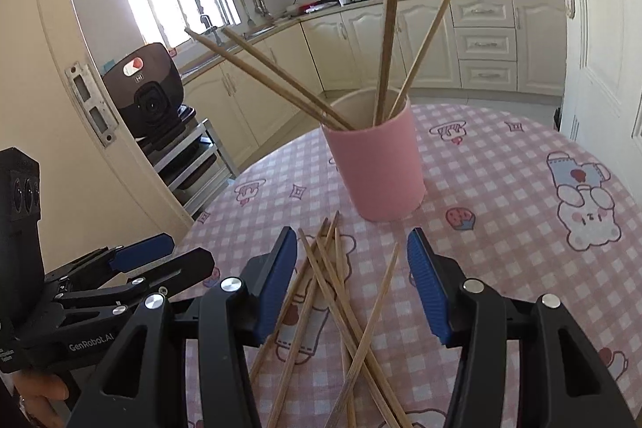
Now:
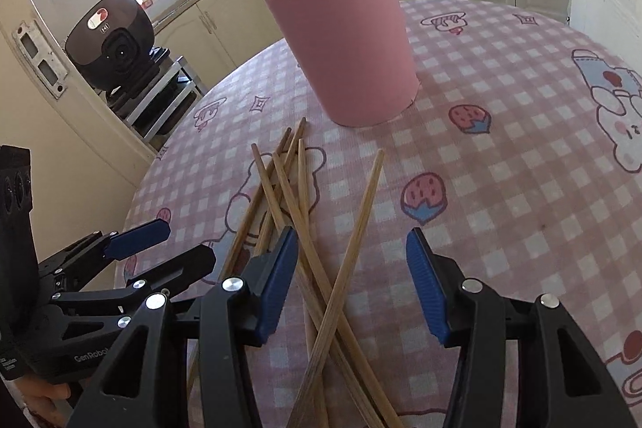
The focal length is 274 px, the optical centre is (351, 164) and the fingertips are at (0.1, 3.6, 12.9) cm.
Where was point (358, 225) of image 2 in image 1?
[382, 291]
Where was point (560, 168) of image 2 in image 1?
[521, 253]
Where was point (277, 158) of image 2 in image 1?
[319, 240]
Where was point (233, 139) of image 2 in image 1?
[277, 219]
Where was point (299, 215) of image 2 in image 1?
[338, 283]
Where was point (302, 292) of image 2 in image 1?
[341, 333]
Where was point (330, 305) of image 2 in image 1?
[362, 341]
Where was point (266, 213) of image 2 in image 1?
[311, 280]
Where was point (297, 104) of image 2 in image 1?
[331, 197]
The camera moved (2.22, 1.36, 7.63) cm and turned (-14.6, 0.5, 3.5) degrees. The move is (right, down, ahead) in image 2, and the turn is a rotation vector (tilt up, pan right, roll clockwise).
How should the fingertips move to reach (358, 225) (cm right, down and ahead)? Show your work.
In image 1: (382, 291)
Lens distortion: too large to triangulate
Depth by eye ≈ 13.9 cm
Right of the camera = (x - centre x) × depth / focal length = (358 - 351) × 13.9 / 274 = 0.4 cm
Down from the camera = (y - centre y) × depth / focal length = (225 - 164) × 13.9 / 274 = 3.1 cm
Offset = (right, down, depth) - fingertips = (0.4, 3.1, 13.9) - (0.1, 3.6, 12.9) = (0.3, -0.5, 1.0) cm
Between the fingers? maybe
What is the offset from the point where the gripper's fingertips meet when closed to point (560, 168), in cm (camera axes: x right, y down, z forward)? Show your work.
In image 1: (521, 253)
Lens distortion: large, but it has little effect on this depth
Corrected for the turn = (521, 253) rotated by (14.6, -0.5, -3.5) degrees = (513, 170)
Disparity in x = 513 - 560 = -47 px
Pixels from centre = 513 - 351 = 162 px
Depth = (focal length × move right - pixels from centre × move ahead) / disparity = (274 × 2.22 - 162 × 7.63) / (-47) = (608.28 - 1236.06) / (-47) = -627.78 / (-47) = 13.4 cm
Right of the camera ≈ 13.1 cm
Down from the camera ≈ 0.2 cm
Offset = (right, down, depth) - fingertips = (13.1, 0.2, 13.4) - (0.1, 3.6, 12.9) = (13.0, -3.4, 0.5) cm
Between the fingers? no
